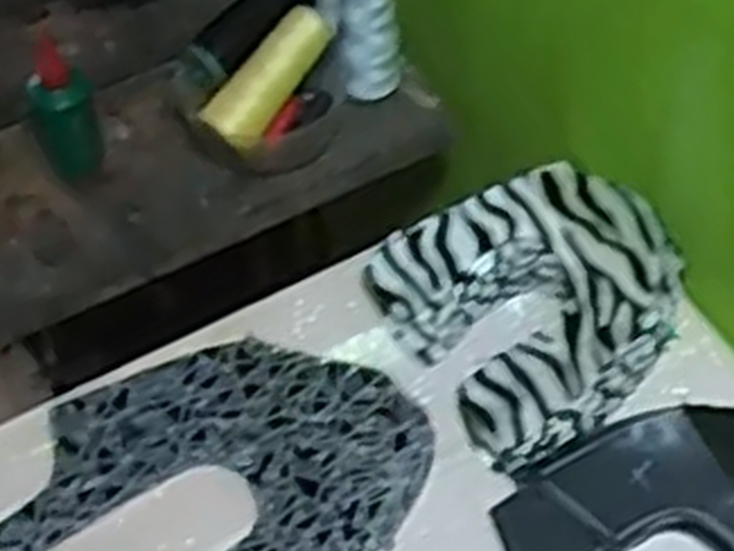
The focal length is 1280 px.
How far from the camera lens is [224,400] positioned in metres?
0.75

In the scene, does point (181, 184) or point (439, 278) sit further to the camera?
point (181, 184)

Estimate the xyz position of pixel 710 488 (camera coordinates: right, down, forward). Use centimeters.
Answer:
(19.0, 11.8, 70.8)

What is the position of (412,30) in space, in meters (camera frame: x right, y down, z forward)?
(0.034, -0.182, 0.942)

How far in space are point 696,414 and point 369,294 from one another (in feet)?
0.77

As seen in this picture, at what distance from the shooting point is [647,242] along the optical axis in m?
0.78

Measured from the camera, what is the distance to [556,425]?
29.05 inches

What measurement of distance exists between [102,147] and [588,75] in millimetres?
337

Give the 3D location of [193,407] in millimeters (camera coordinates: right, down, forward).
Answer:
(-102, 77, 753)

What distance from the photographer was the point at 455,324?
0.79 metres

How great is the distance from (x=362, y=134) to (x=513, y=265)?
0.609ft

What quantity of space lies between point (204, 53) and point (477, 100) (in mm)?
204

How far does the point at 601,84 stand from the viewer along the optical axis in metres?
0.84

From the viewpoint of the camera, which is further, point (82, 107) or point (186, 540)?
point (82, 107)

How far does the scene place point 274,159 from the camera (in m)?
0.90

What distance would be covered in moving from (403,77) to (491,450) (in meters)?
0.32

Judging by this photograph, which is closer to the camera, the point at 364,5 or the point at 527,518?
the point at 527,518

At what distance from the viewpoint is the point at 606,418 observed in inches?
29.92

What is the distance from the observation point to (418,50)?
3.117ft

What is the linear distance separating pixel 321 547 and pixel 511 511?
0.11m

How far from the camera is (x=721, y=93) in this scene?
0.74 metres
